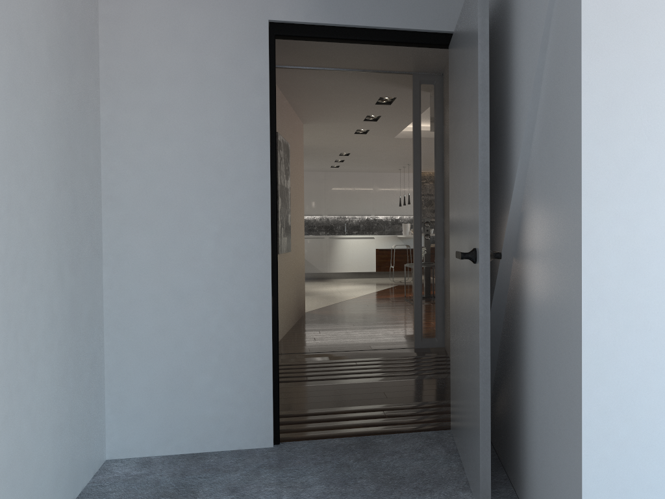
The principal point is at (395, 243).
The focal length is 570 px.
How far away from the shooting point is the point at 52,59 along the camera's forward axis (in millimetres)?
2095

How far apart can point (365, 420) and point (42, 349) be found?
1742 mm

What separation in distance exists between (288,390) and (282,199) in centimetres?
237

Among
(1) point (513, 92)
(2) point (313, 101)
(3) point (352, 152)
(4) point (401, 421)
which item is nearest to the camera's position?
(1) point (513, 92)

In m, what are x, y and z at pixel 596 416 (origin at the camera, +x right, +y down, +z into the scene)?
(0.53, 0.46, 1.51)

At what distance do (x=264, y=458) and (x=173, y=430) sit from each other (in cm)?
47

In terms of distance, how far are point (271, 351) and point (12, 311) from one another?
1.24m

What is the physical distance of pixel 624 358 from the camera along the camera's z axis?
1.51m

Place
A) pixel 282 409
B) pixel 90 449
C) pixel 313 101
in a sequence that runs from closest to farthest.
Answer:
pixel 90 449, pixel 282 409, pixel 313 101

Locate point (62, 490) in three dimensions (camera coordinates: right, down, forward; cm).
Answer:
(-125, 93, 215)

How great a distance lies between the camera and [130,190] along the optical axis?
2.67 metres

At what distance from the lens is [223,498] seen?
228 centimetres

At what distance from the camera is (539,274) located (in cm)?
192

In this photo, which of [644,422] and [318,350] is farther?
[318,350]

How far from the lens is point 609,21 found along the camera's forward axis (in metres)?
1.49

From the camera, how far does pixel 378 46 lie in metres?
4.43

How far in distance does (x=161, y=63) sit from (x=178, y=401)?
1.60 metres

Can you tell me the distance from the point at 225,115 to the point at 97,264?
901 millimetres

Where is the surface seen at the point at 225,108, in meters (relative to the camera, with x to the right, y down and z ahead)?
(-0.82, -0.65, 2.75)

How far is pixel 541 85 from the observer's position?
1.89 metres

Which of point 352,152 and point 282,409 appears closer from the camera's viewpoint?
point 282,409

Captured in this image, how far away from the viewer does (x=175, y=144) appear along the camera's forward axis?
2707 millimetres

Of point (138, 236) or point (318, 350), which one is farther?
point (318, 350)
